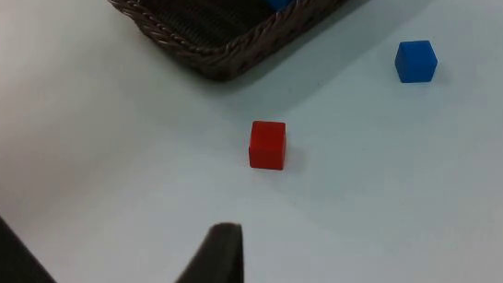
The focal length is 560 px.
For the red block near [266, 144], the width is 30 millimetres.
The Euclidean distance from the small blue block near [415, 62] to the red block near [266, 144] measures 171 millimetres.
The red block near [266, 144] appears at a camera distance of 461 millimetres.
